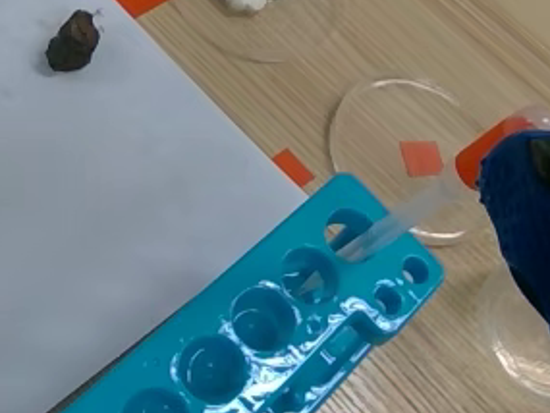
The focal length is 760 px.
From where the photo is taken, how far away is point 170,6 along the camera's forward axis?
36.7cm

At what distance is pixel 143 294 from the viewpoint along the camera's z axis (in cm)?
29.7

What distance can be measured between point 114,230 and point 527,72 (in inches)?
9.99

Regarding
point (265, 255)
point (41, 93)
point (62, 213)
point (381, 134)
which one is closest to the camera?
point (265, 255)

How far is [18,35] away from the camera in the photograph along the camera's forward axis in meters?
0.332

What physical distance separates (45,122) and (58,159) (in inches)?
0.74

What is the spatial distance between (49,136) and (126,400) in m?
0.146

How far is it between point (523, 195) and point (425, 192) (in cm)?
10.9

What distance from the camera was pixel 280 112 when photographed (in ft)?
1.177

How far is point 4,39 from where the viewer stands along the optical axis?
329 millimetres

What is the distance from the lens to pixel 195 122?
1.118 feet

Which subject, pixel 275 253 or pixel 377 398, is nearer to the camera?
pixel 275 253

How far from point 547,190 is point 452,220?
26.4 centimetres

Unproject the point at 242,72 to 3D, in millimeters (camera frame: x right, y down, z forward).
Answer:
(-16, -65, 363)

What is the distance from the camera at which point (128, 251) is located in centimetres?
30.2

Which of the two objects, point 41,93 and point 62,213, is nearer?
point 62,213

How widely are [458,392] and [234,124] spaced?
0.151 m

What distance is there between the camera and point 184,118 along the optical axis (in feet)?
1.116

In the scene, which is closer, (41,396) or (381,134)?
(41,396)

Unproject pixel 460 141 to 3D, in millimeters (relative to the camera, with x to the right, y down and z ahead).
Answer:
(94, -33, 384)

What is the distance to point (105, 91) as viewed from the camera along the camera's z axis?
13.11 inches

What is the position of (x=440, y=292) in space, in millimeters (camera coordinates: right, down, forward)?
(73, 37, 342)

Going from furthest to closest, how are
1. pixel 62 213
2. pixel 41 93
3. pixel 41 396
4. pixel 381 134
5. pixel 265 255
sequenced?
pixel 381 134 → pixel 41 93 → pixel 62 213 → pixel 41 396 → pixel 265 255
